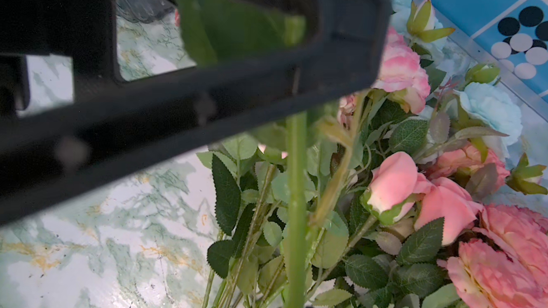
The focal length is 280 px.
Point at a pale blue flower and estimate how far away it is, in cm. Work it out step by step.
Location: (486, 101)
Opposite edges: (483, 121), (507, 94)
Apparent span = √((507 - 483)² + (121 - 94)²) = 36 px
Physical span ≈ 3.1 cm
Distance = focal length · physical span / apparent span = 280 · 3.1 / 36 = 24.1 cm
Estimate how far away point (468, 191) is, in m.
0.272
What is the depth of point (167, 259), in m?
0.308
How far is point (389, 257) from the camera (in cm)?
29.3
